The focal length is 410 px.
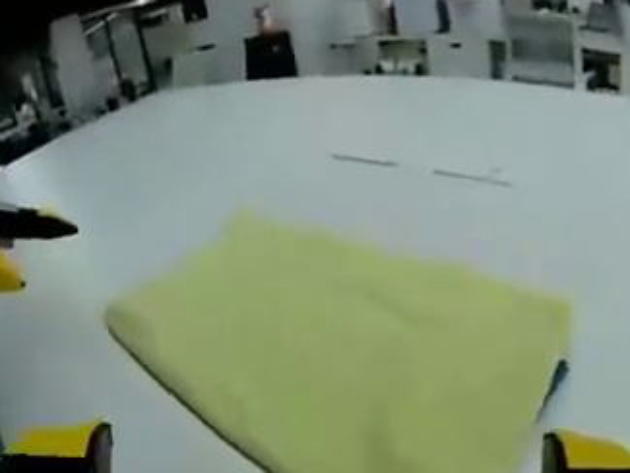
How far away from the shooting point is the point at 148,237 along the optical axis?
520 millimetres

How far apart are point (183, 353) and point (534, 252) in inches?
12.89

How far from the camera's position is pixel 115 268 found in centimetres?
46.7

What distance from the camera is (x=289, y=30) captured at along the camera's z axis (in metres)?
2.807

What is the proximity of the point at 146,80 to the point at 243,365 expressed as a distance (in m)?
6.358

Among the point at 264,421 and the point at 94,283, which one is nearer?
the point at 264,421

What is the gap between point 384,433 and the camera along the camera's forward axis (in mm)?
229

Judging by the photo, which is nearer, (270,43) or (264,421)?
(264,421)

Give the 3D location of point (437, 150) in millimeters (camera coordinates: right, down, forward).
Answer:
(185, -131, 595)

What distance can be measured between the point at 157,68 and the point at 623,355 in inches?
255.98

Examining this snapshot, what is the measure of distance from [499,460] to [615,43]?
2502 mm

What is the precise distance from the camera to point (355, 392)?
0.261 metres

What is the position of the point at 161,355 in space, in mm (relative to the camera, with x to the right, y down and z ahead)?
(-130, 101, 321)

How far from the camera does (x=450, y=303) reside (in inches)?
12.09

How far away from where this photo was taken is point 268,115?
3.147 ft

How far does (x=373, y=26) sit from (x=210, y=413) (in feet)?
9.211

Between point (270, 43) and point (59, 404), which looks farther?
point (270, 43)

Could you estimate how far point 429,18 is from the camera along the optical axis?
226.1 centimetres

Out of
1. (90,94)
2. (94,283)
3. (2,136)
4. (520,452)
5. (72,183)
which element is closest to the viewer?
(520,452)

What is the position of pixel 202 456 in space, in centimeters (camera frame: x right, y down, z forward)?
(-7.3, 14.3, 23.4)

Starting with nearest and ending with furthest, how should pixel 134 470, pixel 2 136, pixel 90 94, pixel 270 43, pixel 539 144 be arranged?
pixel 134 470 → pixel 539 144 → pixel 270 43 → pixel 2 136 → pixel 90 94

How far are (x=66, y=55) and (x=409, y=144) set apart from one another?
5831 millimetres

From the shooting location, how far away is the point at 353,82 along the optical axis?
3.748 ft
